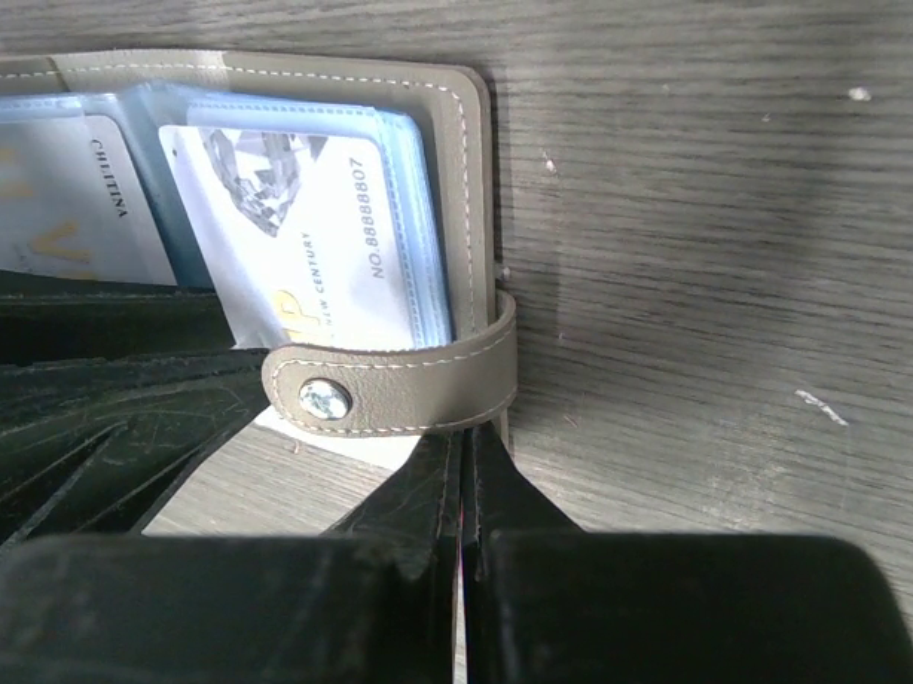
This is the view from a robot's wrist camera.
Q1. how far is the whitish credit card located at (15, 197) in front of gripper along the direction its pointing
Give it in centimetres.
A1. 3.8 centimetres

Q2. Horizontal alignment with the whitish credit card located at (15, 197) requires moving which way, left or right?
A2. left

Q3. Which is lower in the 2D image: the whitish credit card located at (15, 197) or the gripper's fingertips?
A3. the gripper's fingertips

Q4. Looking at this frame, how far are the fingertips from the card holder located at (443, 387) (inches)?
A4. 1.5 inches

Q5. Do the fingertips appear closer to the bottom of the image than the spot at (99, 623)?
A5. no

